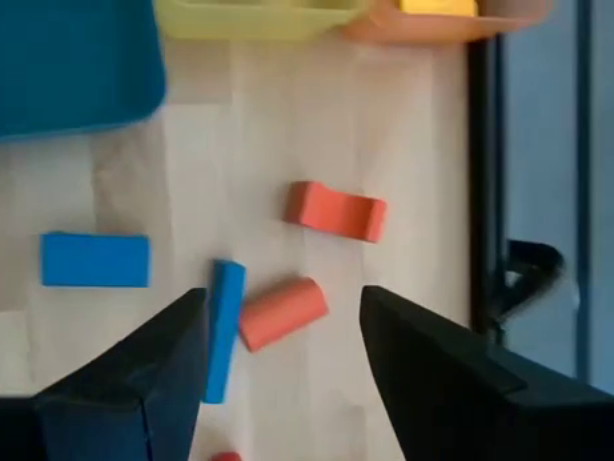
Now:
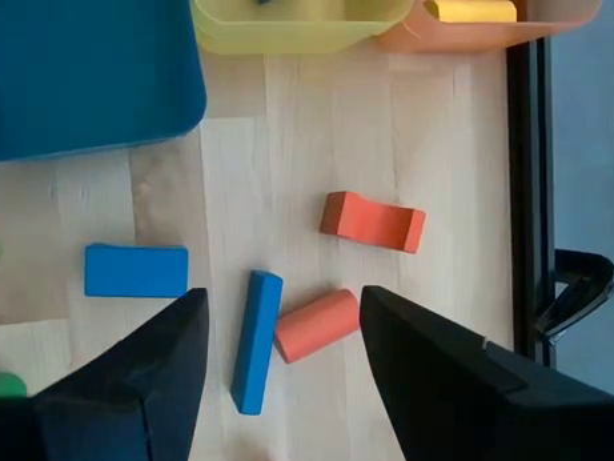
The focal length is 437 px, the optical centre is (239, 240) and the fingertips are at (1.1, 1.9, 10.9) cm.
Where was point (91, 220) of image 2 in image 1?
[48, 207]
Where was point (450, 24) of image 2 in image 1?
[412, 15]
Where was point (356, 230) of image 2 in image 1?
[320, 219]
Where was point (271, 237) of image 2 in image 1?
[234, 226]
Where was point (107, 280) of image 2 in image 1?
[66, 269]
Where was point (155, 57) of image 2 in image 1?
[115, 40]
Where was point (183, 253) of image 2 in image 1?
[144, 242]
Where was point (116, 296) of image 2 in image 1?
[76, 286]
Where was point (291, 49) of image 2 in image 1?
[256, 36]
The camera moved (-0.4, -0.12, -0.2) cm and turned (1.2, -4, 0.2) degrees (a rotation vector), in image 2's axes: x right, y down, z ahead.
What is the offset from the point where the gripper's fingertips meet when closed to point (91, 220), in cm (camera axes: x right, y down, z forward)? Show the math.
Match in image 1: (48, 207)
Lens distortion: small
Without the rotation = (48, 207) rotated by (-1.2, 4, -0.2) degrees = (83, 218)
Parallax in x = 83 - 91 = -8 px, too small to triangulate
Depth ≈ 27.8 cm
Right of the camera = (x - centre x) × depth / focal length = (91 - 239) × 27.8 / 437 = -9.4 cm
Down from the camera = (y - centre y) × depth / focal length = (220 - 240) × 27.8 / 437 = -1.3 cm
Offset = (right, down, depth) - fingertips = (-9.4, -1.3, 27.8) - (1.1, 1.9, 10.9) = (-10.5, -3.2, 16.9) cm
Between the fingers? no
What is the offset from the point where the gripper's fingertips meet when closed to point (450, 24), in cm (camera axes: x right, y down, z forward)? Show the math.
Match in image 1: (412, 15)
Lens distortion: small
Without the rotation = (412, 15) rotated by (-1.2, 4, -0.2) degrees = (445, 19)
Parallax in x = 445 - 450 = -5 px, too small to triangulate
Depth ≈ 24.8 cm
Right of the camera ≈ 12.1 cm
Down from the camera ≈ -12.4 cm
Offset = (right, down, depth) - fingertips = (12.1, -12.4, 24.8) - (1.1, 1.9, 10.9) = (11.0, -14.3, 13.9) cm
Between the fingers? no
